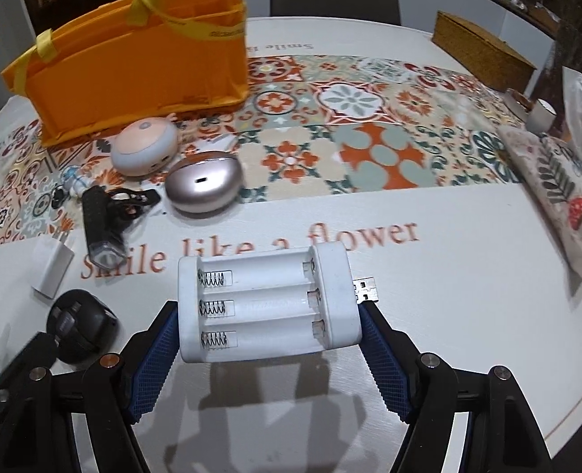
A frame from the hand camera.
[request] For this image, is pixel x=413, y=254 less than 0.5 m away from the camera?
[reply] yes
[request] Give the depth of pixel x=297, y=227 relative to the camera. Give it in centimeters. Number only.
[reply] 20.5
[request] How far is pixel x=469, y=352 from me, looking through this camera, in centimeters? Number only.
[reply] 15.8
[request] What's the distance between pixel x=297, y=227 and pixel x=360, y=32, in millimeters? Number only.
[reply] 542
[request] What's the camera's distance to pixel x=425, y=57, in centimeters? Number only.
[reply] 42.5
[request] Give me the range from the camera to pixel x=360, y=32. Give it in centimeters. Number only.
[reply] 47.3
